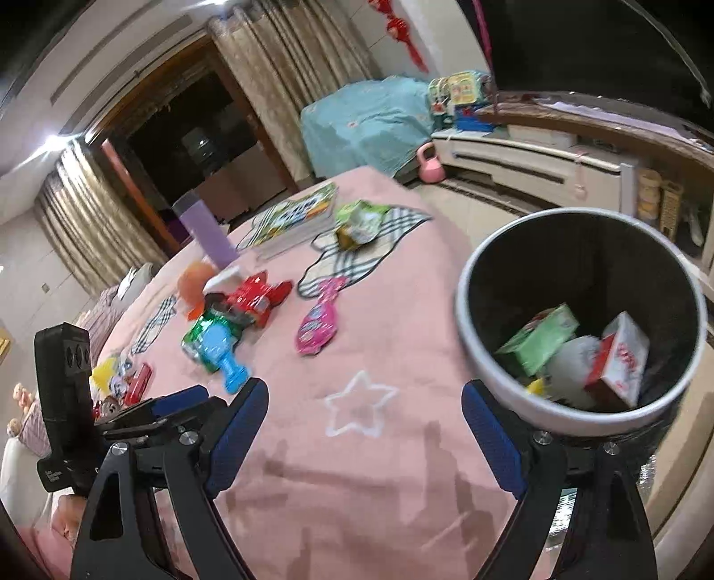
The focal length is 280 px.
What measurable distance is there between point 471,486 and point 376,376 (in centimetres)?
10.6

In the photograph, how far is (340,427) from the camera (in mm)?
181

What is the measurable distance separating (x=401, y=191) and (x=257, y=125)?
231.6 cm

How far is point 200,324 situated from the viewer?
1.007 feet

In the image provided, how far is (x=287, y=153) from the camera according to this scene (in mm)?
2077

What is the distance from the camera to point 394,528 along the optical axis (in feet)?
0.38

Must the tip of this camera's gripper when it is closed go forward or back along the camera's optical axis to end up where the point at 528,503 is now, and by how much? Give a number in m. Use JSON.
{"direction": "back", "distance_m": 0.085}

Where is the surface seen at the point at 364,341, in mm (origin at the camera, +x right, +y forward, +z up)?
(2, 230, -30)

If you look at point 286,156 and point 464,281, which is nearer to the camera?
point 464,281

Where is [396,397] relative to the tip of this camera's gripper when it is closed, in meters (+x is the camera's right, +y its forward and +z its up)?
(0.022, 0.048, -0.025)

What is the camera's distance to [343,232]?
0.33 meters

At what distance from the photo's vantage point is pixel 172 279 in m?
1.46

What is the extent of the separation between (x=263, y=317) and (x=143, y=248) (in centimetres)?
264.9

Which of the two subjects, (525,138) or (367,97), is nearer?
(525,138)

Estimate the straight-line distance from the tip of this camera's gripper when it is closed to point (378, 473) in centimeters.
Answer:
6.7

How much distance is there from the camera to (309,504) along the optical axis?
0.476ft

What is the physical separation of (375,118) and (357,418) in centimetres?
175.1

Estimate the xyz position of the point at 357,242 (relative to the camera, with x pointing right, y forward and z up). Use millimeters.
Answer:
(-6, 330, 78)

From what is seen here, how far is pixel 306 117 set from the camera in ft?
5.92

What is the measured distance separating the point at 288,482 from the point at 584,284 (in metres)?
0.32

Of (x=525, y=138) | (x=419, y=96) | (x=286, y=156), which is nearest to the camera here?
(x=525, y=138)

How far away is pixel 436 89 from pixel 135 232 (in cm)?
271.3

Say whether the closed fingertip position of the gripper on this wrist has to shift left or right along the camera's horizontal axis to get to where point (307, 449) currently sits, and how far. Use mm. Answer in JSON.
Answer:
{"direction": "left", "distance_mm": 41}

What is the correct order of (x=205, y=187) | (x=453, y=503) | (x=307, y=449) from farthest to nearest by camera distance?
(x=205, y=187) > (x=307, y=449) > (x=453, y=503)

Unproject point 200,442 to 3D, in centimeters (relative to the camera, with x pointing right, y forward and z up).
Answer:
(-5.0, 6.6, -4.2)

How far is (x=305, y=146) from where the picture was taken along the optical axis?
209.0cm

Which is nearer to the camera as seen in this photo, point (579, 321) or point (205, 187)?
point (579, 321)
